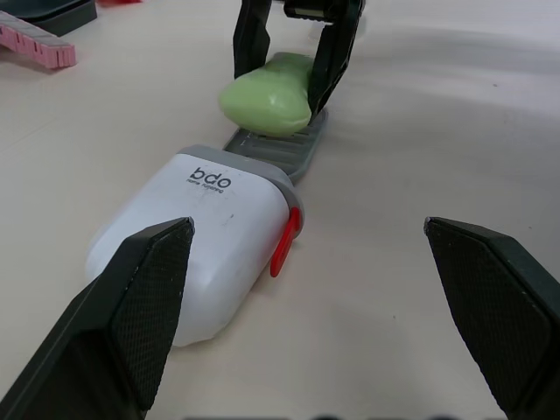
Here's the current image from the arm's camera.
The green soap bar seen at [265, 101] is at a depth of 196 millimeters.
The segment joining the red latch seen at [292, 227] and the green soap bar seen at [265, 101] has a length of 80 millimeters.
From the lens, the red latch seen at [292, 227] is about 157 millimeters away.
